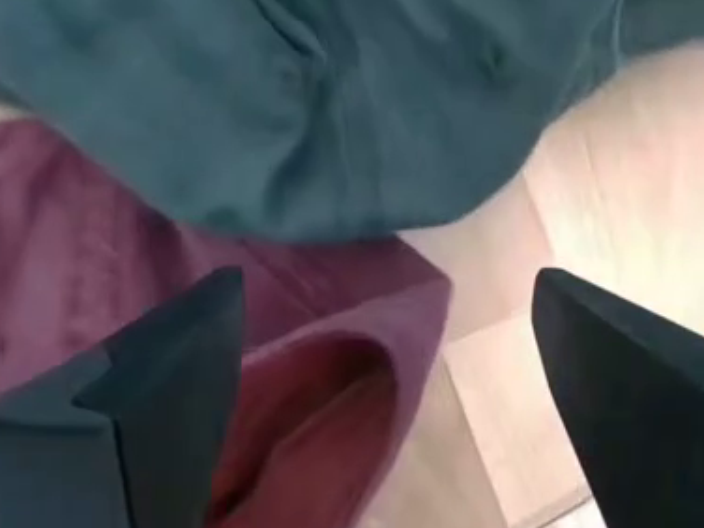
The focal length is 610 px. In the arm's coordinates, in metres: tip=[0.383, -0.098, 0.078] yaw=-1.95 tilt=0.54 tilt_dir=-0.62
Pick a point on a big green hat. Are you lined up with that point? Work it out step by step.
Big green hat: at (293, 40)
Going straight down, the gripper lands at: (336, 306)
Gap right in the picture ≈ -0.015 m
Gap up in the picture ≈ 0.067 m
Picture right, in the arm's axes = (cos(yaw), sin(yaw)) = (cos(-1.95), sin(-1.95)) = (-0.370, -0.929)
Picture up, in the arm's axes = (-sin(yaw), cos(yaw)) = (0.929, -0.370)
Move = gap right · picture right + gap up · picture up = -0.015 · (-0.370, -0.929) + 0.067 · (0.929, -0.370) = (0.068, -0.011) m
Target = tip + move = (0.383, -0.098) + (0.068, -0.011) = (0.451, -0.109) m
Length of the move = √(0.068² + (-0.011)²) = 0.069 m
Lined up (within 0.02 m)? 0.069 ≥ 0.02, so no
